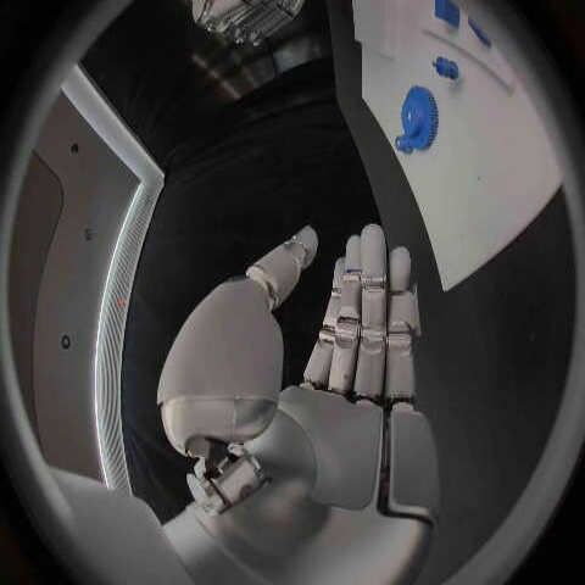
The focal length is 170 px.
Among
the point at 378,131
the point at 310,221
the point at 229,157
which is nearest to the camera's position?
the point at 378,131

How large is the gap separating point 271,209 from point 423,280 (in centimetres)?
83.2

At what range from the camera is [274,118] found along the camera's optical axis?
3.515 ft

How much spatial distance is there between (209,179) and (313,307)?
1150mm

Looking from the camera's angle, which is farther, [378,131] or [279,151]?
[279,151]

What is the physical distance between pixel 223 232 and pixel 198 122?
1096 millimetres

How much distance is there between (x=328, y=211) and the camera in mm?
792

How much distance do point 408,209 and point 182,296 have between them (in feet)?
3.801

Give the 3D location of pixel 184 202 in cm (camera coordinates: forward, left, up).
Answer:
(113.4, 91.8, 60.3)

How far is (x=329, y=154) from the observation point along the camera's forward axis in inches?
34.16

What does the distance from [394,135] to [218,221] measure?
3.347 feet

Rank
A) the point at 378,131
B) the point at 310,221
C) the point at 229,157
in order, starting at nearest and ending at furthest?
the point at 378,131
the point at 310,221
the point at 229,157

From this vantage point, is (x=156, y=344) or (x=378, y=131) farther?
(x=156, y=344)

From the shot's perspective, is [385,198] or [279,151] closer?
[385,198]

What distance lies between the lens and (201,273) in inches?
36.11

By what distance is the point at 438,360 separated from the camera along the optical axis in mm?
172

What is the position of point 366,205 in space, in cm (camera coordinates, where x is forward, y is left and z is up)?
(75.1, -35.8, 35.4)

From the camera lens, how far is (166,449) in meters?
0.536

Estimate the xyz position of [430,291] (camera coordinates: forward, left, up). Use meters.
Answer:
(0.186, -0.188, 0.002)

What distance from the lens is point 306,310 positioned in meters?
0.723

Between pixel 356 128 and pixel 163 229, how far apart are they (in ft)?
5.015

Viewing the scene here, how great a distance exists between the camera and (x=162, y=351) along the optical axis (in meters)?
0.897

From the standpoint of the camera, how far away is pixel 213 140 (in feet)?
4.028
